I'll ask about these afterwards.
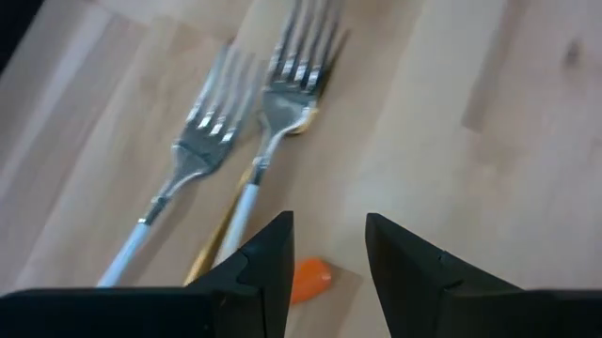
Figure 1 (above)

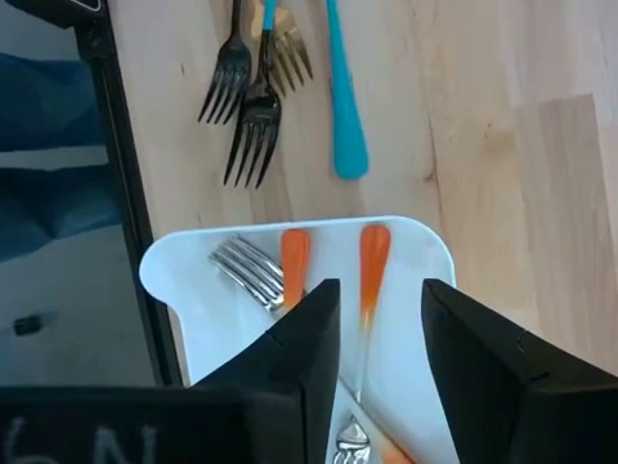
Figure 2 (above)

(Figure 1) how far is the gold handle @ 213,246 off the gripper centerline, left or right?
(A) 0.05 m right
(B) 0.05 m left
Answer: B
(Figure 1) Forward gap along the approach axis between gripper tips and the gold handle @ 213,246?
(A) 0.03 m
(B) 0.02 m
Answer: A
